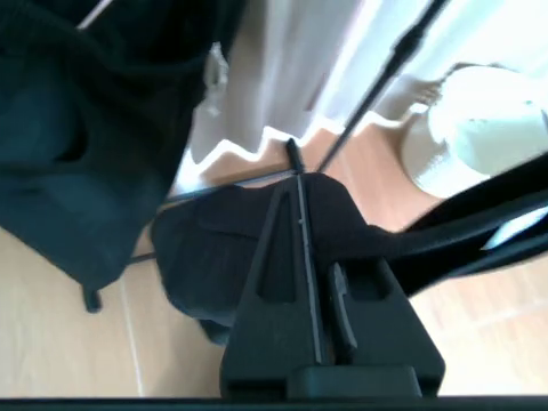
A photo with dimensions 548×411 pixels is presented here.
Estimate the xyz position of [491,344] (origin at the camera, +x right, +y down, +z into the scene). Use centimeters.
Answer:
(76.0, 48.5, 127.9)

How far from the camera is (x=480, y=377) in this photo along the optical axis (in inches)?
48.94

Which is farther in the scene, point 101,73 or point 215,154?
point 215,154

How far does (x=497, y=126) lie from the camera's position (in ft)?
4.404

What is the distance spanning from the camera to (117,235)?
512mm

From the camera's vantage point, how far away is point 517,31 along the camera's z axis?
1036 mm

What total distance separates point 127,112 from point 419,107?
53.79 inches

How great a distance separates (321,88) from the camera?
102.4 centimetres

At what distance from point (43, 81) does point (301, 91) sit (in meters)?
0.862

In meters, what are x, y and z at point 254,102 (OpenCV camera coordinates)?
(-0.053, -0.276, 1.003)

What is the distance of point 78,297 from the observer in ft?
3.861

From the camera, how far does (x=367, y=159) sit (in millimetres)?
1418

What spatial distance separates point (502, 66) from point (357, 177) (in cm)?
60.2

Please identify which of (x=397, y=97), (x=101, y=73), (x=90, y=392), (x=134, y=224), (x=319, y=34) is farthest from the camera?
(x=397, y=97)

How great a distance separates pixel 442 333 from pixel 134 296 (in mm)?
1038

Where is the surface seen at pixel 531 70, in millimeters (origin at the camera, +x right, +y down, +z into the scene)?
(918, -483, 1303)

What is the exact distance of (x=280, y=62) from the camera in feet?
3.170

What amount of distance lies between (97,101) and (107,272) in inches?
11.71

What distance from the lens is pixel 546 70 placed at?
1.322 meters

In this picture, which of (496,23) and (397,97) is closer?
(496,23)

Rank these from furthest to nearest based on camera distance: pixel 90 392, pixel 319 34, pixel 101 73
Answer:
pixel 90 392 → pixel 319 34 → pixel 101 73

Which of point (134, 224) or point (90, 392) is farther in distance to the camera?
point (90, 392)

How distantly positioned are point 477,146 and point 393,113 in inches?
14.26
